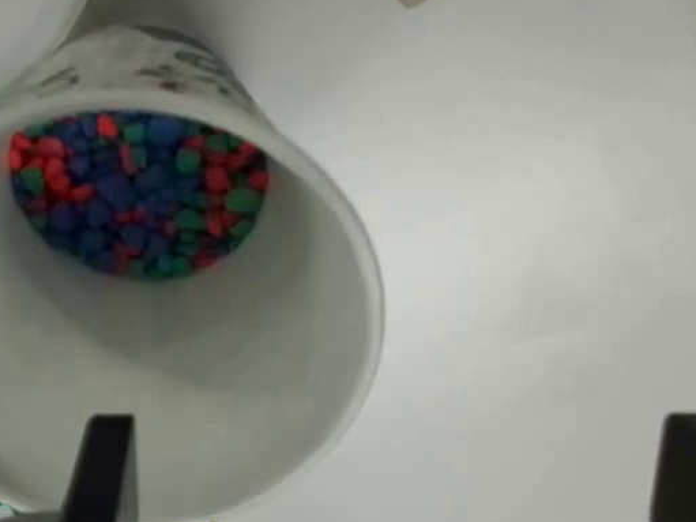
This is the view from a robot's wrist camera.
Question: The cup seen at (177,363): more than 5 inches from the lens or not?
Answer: yes

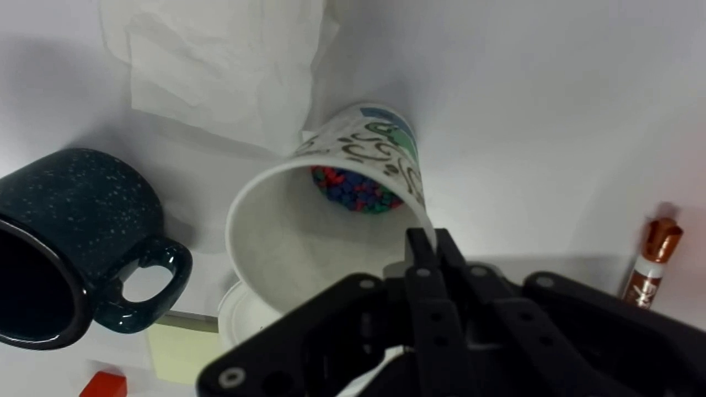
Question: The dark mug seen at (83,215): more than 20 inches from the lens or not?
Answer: no

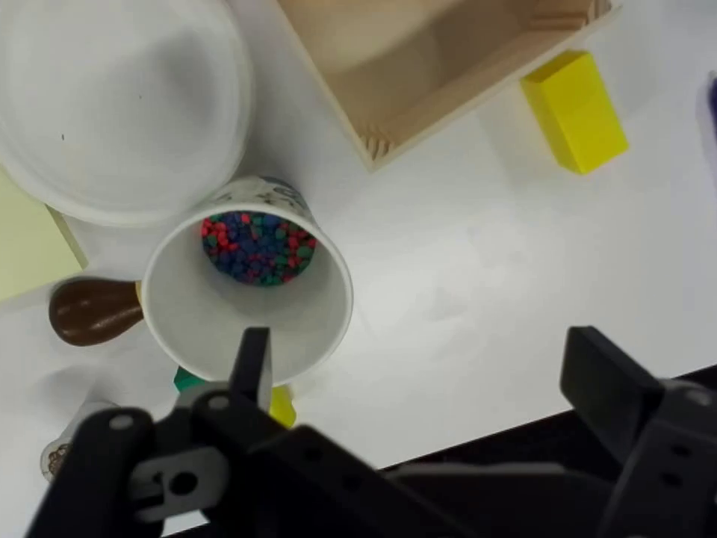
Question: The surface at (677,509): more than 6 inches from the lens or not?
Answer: no

